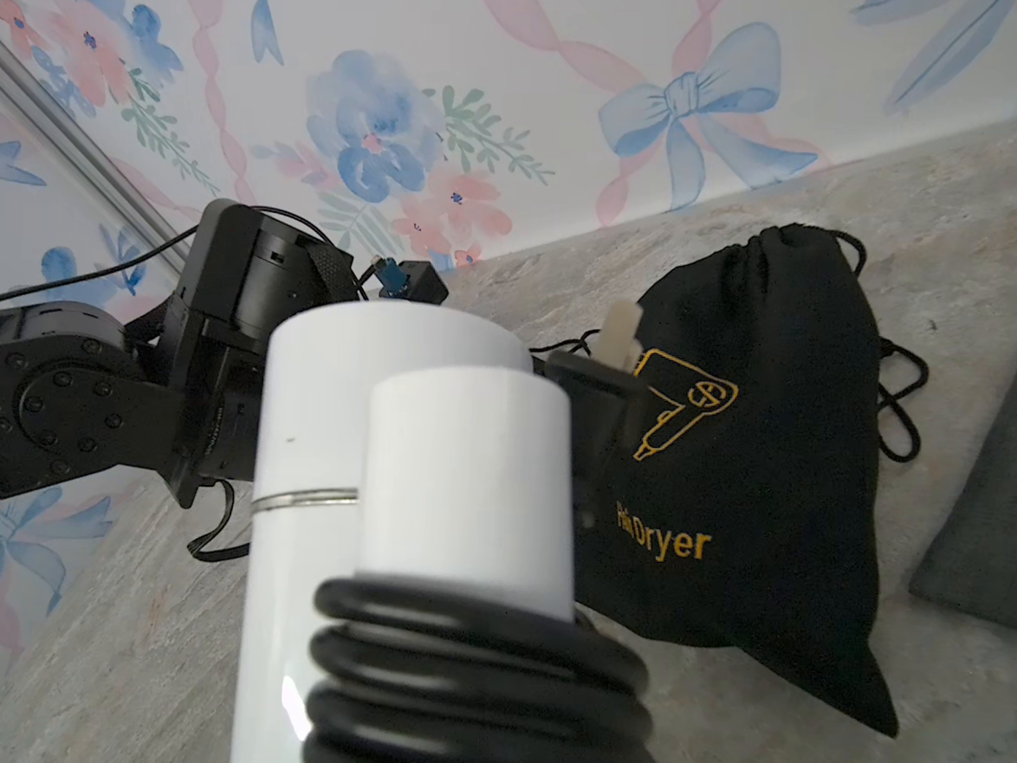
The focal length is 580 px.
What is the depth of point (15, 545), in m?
0.697
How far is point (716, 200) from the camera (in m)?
0.506
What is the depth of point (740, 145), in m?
0.465
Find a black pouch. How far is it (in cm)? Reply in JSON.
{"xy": [730, 546], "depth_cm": 27.0}
